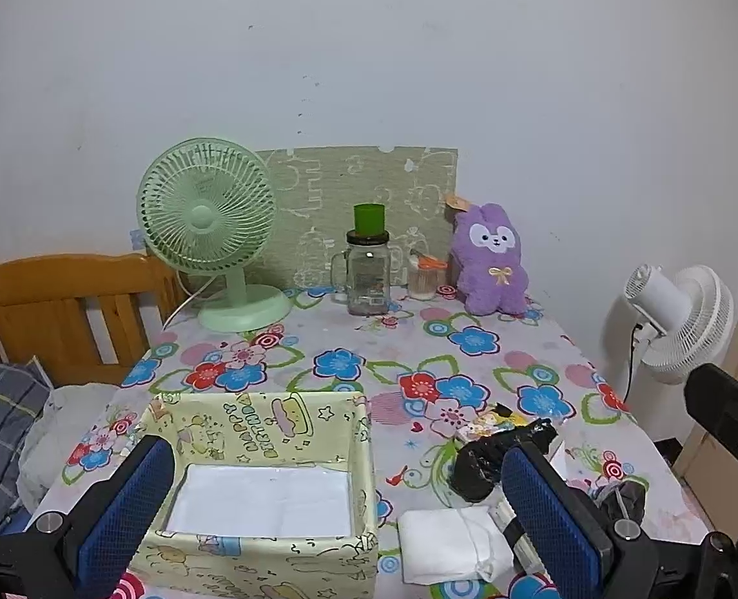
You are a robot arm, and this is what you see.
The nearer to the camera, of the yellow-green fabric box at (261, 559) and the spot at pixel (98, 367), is the yellow-green fabric box at (261, 559).
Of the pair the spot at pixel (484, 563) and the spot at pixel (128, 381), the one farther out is the spot at pixel (128, 381).
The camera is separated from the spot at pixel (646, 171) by 74.5 centimeters.
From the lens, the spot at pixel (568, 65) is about 65.3 centimeters away.
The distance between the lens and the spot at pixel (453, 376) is 52.5 centimeters.
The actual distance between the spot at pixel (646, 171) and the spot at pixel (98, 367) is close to 144.5 centimeters.
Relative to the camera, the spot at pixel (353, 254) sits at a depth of 65.9 centimeters.
